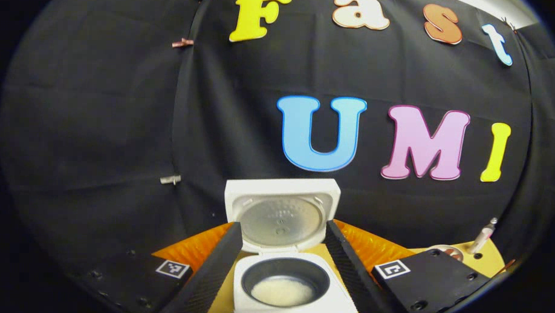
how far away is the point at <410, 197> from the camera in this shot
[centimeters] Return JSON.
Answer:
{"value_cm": 61.4}
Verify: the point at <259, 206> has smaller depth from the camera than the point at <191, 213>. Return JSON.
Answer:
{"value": true}
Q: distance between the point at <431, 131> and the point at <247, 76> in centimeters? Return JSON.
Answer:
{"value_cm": 77.6}
